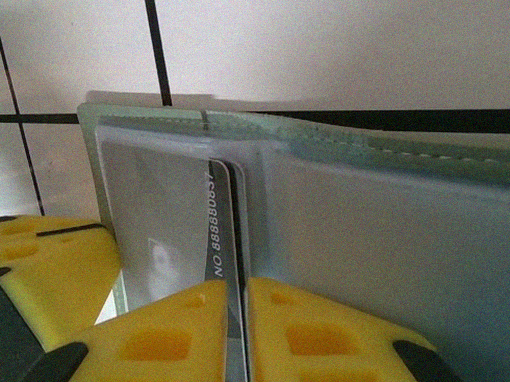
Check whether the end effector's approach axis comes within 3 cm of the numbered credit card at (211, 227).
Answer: Yes
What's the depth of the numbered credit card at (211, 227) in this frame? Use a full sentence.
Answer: The distance between the lens and the numbered credit card at (211, 227) is 10.1 cm.
